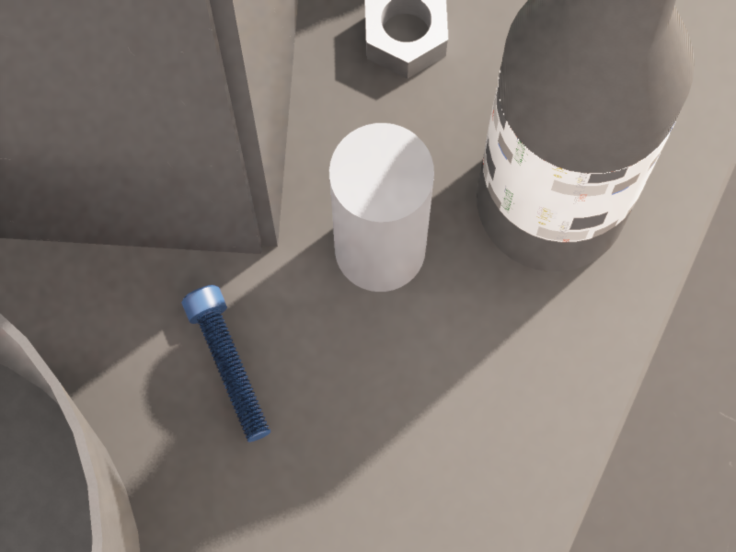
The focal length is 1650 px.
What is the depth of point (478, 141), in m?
0.661
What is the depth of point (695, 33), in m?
0.673
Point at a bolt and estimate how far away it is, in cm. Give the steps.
Pixel: (226, 358)
Edges: (197, 289), (260, 438)
Size in the image = √((260 − 197)² + (438 − 289)²) = 162 px
True size ≈ 6.2 cm
Depth = focal length × true size / size in the image = 1650 × 6.2 / 162 = 63.1 cm
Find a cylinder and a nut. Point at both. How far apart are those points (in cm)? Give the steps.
Cylinder: pixel (381, 205), depth ≈ 55.9 cm
Nut: pixel (405, 52), depth ≈ 65.3 cm
Offset across the image ≈ 6.5 cm
Depth offset = 65.3 − 55.9 = 9.4 cm
Total distance = √(offset across the image² + depth offset²) = √(6.5² + 9.4²) = 11.4 cm
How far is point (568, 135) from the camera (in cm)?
51.1
